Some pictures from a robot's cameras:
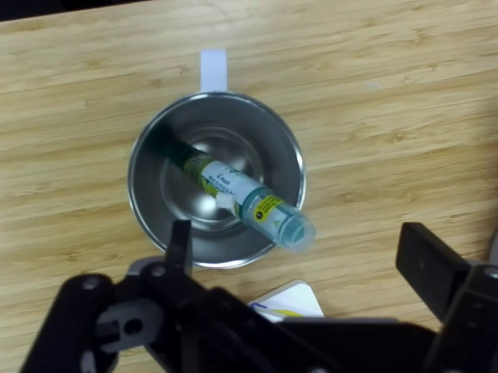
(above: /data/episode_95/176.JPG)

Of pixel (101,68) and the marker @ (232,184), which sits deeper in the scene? pixel (101,68)
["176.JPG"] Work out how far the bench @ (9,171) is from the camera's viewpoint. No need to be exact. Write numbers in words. two hundred sixty-two millimetres
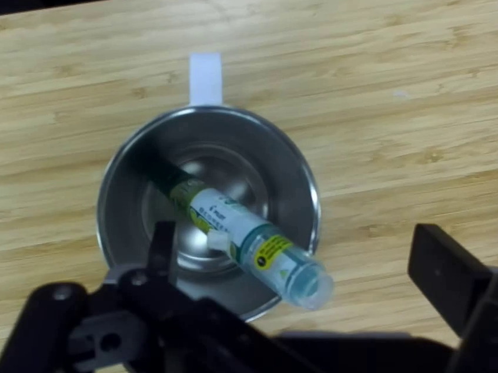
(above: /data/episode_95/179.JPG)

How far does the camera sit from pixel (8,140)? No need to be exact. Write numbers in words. two hundred forty-nine millimetres
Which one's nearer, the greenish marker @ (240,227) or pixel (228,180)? the greenish marker @ (240,227)
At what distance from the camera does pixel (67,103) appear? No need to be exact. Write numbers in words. two hundred fifty-three millimetres
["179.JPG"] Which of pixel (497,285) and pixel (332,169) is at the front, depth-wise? pixel (497,285)
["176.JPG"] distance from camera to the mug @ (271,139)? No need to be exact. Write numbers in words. two hundred eighteen millimetres
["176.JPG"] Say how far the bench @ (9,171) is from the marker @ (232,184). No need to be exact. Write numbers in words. one hundred seventy-six millimetres
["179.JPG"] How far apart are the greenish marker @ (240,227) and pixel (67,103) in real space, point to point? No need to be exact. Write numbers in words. one hundred fifty millimetres
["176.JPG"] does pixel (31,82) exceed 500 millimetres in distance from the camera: no
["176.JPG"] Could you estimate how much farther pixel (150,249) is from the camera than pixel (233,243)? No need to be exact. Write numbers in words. fifty-four millimetres
